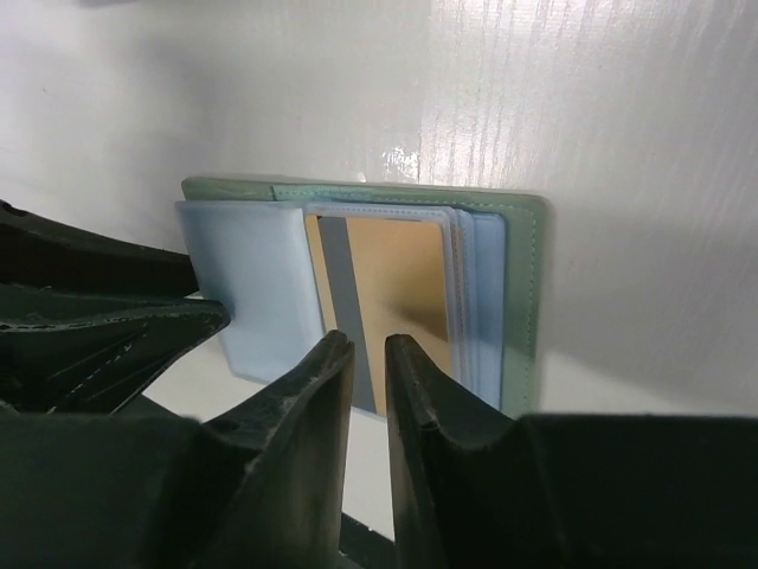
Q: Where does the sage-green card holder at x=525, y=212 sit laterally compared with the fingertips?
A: right: 48 millimeters
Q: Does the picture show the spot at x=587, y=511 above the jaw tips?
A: no
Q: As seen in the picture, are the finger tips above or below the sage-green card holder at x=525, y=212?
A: below
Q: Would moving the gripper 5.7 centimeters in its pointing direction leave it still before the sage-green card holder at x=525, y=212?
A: no
